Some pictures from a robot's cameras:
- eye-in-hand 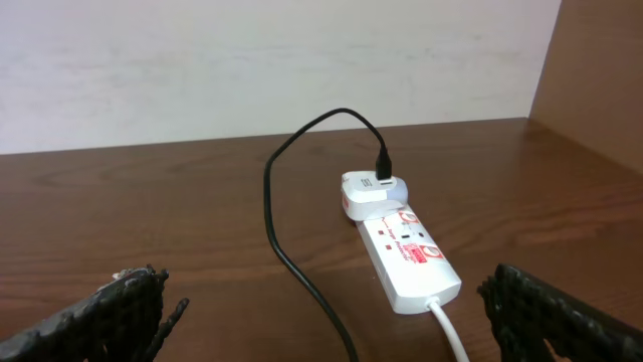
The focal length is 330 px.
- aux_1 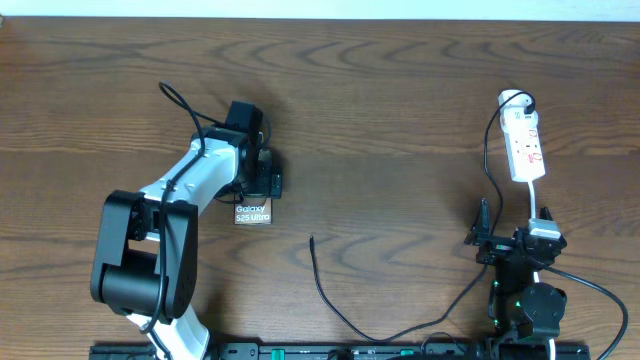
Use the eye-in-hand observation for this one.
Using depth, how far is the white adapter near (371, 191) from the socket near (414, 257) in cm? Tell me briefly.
About 8.2 cm apart.

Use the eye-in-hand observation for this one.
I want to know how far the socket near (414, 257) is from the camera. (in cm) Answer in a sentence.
The depth is 29.7 cm.

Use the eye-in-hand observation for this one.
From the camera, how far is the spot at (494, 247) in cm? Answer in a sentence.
The camera is 34.9 cm from the spot at (494, 247).

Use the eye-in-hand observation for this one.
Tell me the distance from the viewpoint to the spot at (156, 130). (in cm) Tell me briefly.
57.7 cm or so.

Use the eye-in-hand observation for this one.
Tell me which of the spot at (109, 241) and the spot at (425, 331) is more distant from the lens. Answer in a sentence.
The farther one is the spot at (109, 241).

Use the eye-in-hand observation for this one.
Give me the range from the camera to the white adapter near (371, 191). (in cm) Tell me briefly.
34.5 cm, roughly.

